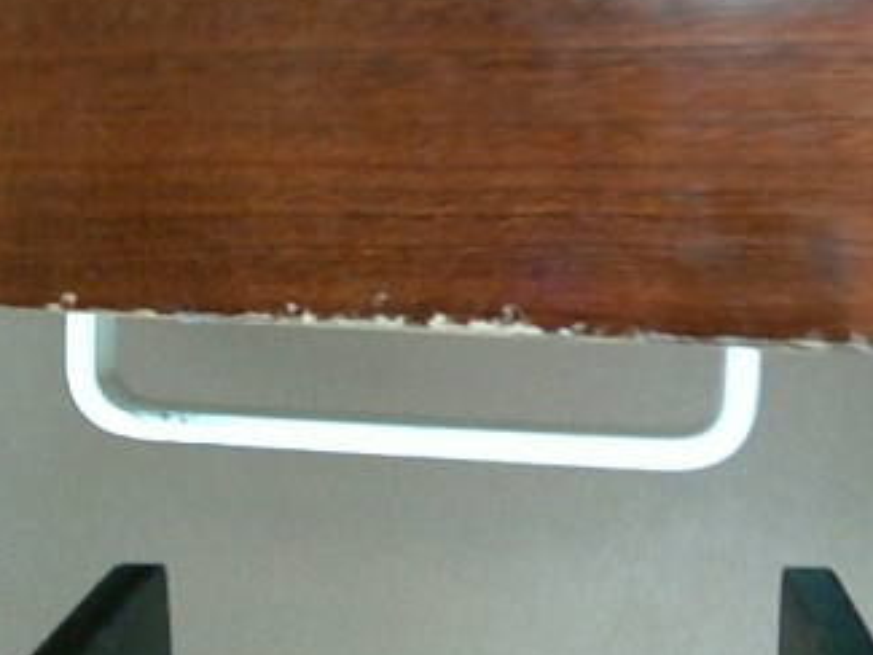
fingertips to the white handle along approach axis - 0.24 m
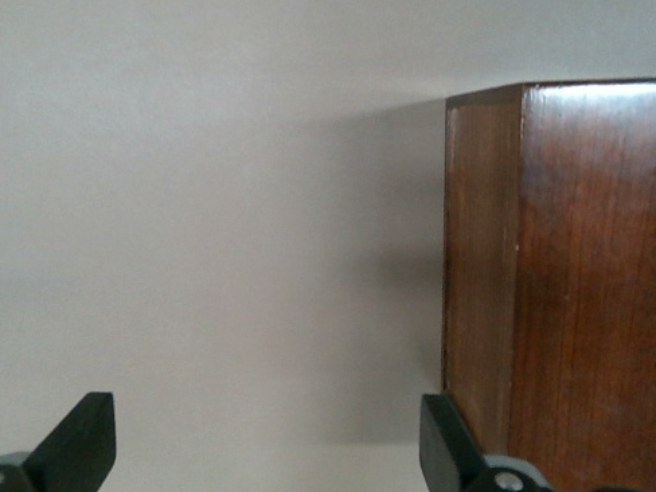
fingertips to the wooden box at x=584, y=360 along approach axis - 0.21 m
